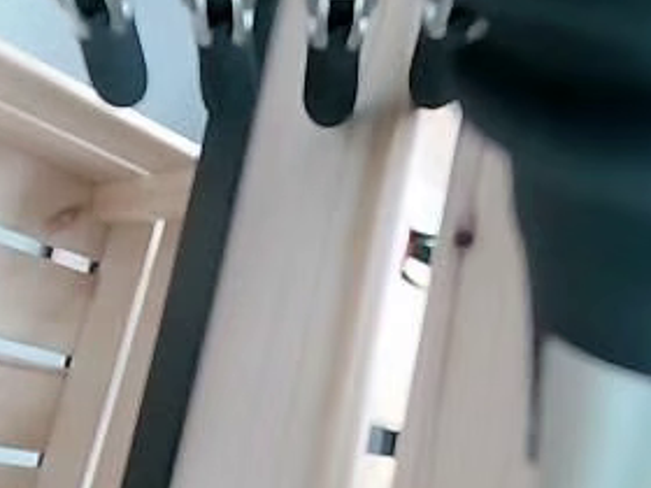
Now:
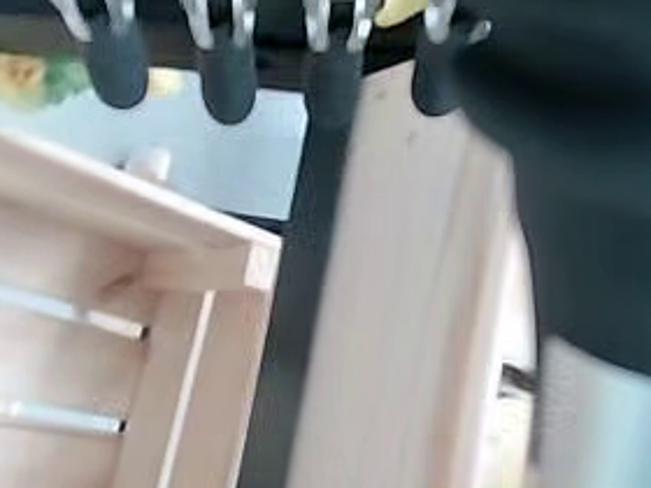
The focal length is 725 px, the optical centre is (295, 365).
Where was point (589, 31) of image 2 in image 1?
on the gripper
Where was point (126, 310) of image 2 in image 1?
[75, 242]
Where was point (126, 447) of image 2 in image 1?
[71, 383]
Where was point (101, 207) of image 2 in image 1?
[49, 121]
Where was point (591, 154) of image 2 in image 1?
on the gripper
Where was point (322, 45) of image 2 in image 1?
on the gripper
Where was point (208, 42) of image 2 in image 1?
on the gripper
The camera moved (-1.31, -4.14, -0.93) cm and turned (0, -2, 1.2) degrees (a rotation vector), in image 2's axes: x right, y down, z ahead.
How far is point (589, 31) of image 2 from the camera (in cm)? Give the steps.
Same point in image 1: it moves with the camera, so can't triangulate
Depth: about 5.0 cm
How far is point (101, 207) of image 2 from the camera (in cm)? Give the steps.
Same point in image 1: (49, 121)
Lens distortion: small
With the camera's turn undone = (49, 121) rotated by (0, 2, -1.2) degrees = (72, 129)
Shift in y = 129 - 207 = -78 px
Pixels from centre = 129 - 365 = -236 px
Depth = (focal length * move down - pixels from centre * move ahead) / shift = (725 * (-4.14) - (-236) * (-0.93)) / (-78) = (-3001.5 - 219.48) / (-78) = -3220.98 / (-78) = 41.3 cm
